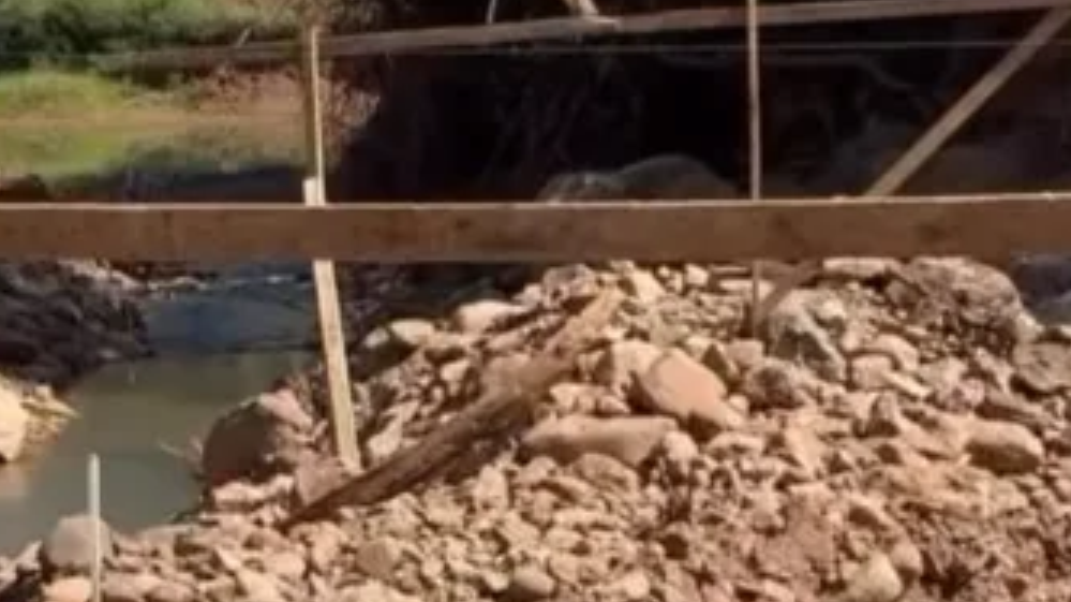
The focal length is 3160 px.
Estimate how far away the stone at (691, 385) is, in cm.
867.2
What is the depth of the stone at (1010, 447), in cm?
864.1
